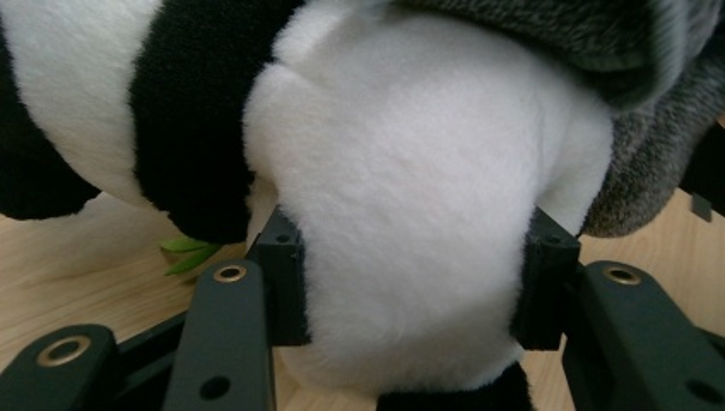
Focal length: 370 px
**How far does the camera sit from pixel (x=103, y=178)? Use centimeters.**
approx. 11.5 centimeters

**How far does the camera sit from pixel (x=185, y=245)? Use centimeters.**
approx. 18.9 centimeters

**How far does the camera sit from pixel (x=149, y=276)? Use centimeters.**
approx. 17.4 centimeters

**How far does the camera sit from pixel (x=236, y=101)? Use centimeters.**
approx. 8.6 centimeters

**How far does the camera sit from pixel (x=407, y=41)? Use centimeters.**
approx. 7.5 centimeters

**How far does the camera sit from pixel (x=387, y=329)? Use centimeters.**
approx. 7.9 centimeters

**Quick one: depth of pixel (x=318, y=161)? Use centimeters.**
approx. 7.8 centimeters

